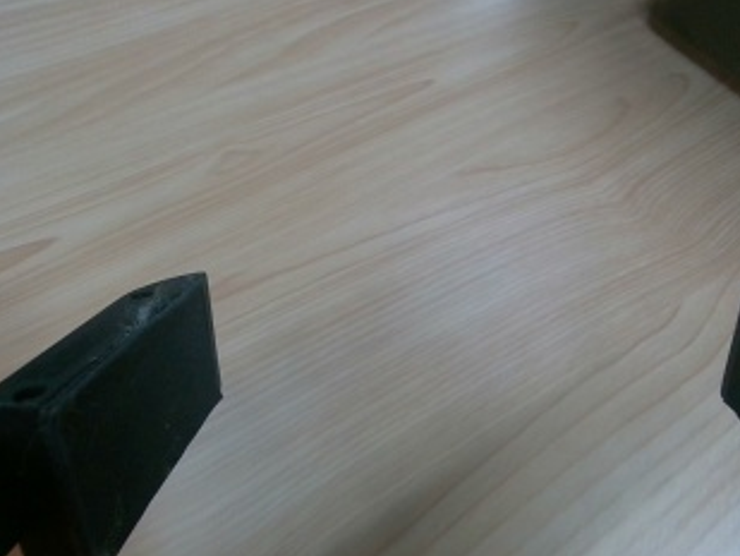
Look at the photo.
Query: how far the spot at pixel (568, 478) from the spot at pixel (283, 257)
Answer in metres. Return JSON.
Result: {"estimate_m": 0.124}
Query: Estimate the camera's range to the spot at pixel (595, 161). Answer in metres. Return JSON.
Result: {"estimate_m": 0.221}
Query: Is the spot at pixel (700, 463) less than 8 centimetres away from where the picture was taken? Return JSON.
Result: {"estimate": false}
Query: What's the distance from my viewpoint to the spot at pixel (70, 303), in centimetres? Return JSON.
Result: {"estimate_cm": 19.3}
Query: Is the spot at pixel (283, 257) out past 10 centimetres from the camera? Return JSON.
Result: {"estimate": true}
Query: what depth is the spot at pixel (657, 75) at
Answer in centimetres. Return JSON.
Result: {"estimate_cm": 25.2}
